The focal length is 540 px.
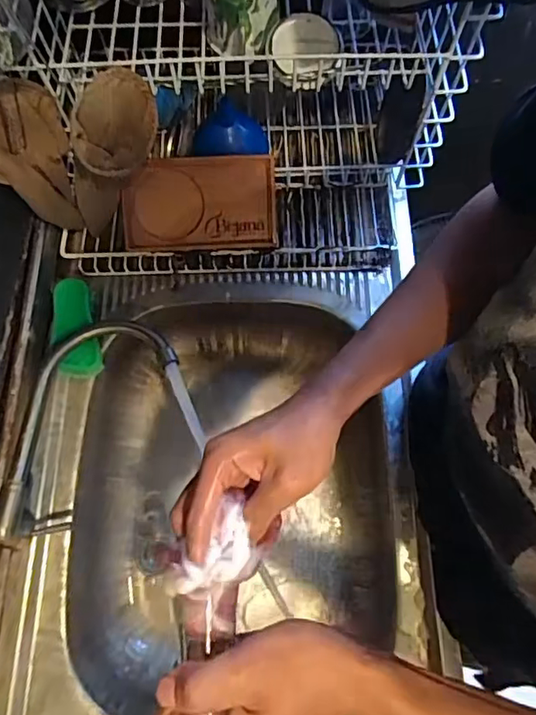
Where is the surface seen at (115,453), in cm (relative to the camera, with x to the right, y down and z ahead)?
(-21.2, 12.4, 79.6)

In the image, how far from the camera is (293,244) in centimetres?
72.9

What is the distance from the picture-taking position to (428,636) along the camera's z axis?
655mm

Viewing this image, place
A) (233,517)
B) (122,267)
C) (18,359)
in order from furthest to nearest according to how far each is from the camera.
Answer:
1. (122,267)
2. (18,359)
3. (233,517)

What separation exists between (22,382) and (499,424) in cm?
50.9

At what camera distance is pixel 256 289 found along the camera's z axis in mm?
735

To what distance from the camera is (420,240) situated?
1.041 meters

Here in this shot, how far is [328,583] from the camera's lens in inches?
30.79

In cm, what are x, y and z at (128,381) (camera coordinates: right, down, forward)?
(-20.4, 2.6, 81.5)

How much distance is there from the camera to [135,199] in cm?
67.5

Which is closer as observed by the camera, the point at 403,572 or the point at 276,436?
the point at 276,436

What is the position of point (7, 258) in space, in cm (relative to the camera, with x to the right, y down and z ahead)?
(-30.9, -12.2, 63.8)

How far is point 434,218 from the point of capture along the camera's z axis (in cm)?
101.4

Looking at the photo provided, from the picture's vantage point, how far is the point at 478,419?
0.399 meters

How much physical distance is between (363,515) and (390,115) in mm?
551

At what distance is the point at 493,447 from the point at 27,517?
52.4 centimetres

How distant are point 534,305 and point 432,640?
48.4 cm

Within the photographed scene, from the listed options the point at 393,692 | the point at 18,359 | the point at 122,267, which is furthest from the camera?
the point at 122,267

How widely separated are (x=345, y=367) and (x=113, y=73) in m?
0.363

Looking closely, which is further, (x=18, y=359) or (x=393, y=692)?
(x=18, y=359)

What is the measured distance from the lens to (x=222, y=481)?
0.385 m

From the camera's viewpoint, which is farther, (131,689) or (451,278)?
(131,689)

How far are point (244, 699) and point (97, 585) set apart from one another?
0.450 meters
